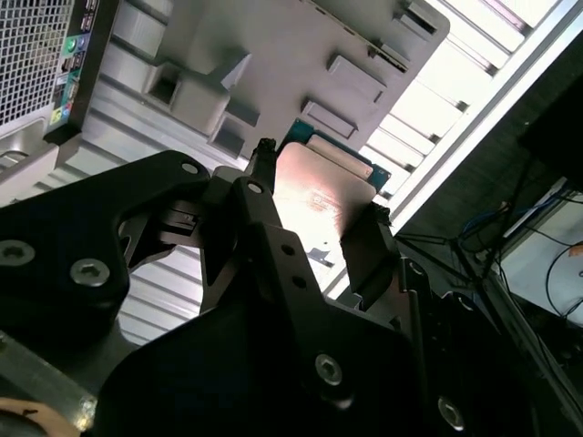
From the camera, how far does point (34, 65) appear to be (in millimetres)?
265

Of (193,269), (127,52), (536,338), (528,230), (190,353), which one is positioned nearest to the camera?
(190,353)

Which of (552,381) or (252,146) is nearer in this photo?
(252,146)

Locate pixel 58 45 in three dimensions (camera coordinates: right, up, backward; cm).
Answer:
(-18.2, 13.6, -28.2)

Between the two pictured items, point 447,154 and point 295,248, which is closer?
point 295,248

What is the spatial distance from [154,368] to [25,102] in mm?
306

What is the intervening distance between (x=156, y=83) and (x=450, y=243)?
1265 mm

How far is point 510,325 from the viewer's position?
1.061 metres

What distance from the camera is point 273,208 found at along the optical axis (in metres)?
0.103

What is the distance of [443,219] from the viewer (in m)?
1.406

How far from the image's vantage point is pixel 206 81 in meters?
0.217

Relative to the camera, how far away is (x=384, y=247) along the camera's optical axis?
0.421 feet

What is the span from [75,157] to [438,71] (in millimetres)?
393

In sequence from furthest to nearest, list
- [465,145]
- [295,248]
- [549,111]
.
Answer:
[549,111] > [465,145] > [295,248]

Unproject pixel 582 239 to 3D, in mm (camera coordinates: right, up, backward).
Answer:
(1037, -82, -1265)

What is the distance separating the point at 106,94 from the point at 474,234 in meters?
1.322

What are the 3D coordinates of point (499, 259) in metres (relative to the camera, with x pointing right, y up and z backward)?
(0.772, -0.155, -1.321)

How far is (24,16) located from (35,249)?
248 mm

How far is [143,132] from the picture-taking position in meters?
0.385

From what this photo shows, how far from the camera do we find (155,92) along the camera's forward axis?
0.323m

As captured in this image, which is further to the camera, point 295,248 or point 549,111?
point 549,111

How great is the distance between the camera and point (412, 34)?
0.317 metres

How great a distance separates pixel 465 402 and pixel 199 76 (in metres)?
0.212
